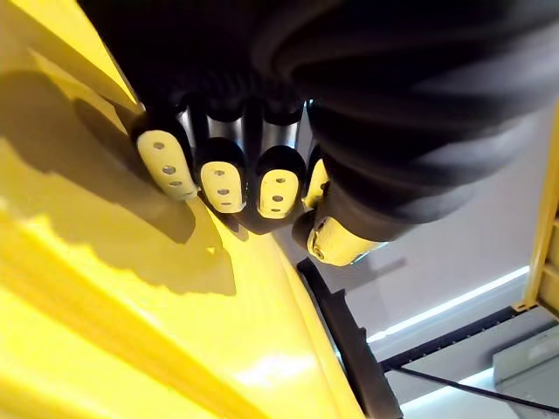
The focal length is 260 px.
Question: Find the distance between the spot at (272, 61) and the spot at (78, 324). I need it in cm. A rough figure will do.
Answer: 7

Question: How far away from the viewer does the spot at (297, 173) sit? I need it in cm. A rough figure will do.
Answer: 10

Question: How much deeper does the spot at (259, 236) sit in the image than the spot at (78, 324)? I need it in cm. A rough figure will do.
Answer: 18

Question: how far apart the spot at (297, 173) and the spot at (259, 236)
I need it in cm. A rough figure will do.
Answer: 14

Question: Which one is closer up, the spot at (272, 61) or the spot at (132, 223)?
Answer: spot at (272, 61)

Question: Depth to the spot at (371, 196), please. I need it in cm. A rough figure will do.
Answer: 7

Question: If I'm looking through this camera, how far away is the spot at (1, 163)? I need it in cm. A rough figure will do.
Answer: 6

